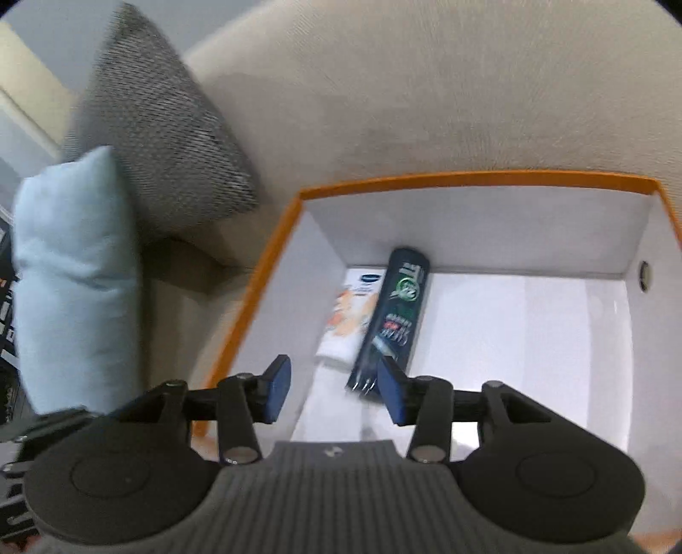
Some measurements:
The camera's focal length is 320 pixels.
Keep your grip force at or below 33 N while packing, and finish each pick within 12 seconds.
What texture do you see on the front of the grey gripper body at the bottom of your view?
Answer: Parallel ridges
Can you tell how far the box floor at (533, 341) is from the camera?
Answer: about 216 mm
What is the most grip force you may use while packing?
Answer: 33 N
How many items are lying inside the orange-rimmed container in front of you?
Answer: Two items
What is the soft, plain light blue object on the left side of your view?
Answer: It is a cushion.
